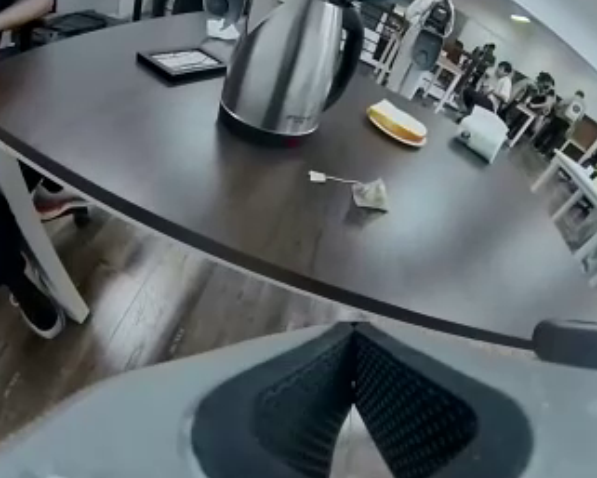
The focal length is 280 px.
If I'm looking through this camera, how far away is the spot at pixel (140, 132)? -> 32 cm
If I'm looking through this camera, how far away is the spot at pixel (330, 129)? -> 46 cm
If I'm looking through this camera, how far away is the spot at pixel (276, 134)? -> 37 cm
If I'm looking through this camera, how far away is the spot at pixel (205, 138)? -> 35 cm
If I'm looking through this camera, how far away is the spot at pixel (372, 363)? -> 9 cm
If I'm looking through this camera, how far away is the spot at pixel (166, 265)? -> 107 cm
